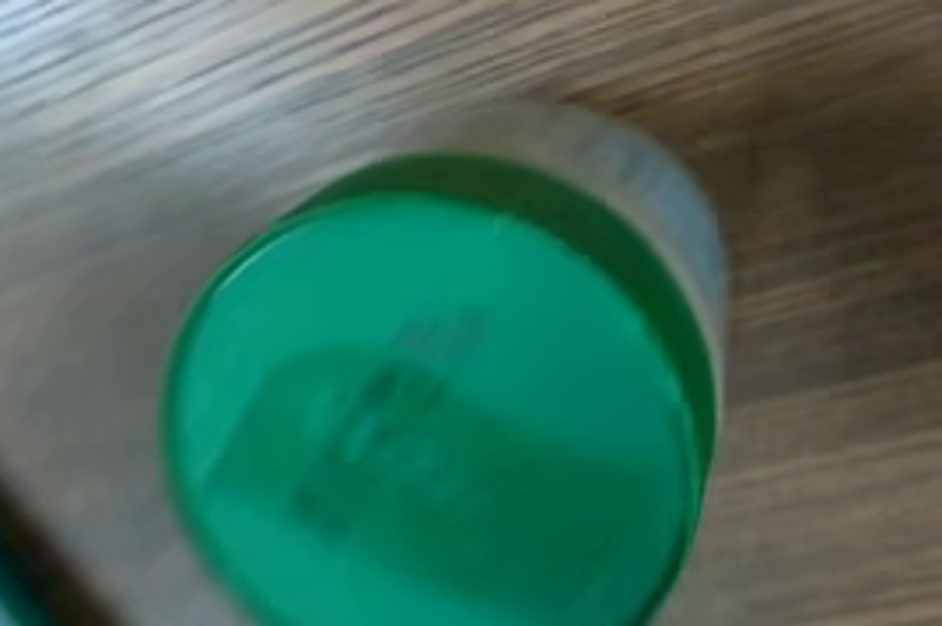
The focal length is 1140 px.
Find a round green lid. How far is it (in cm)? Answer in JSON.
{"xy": [442, 421], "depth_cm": 13.0}
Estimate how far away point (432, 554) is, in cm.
13.7
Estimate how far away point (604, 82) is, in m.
0.193
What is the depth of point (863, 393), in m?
0.203
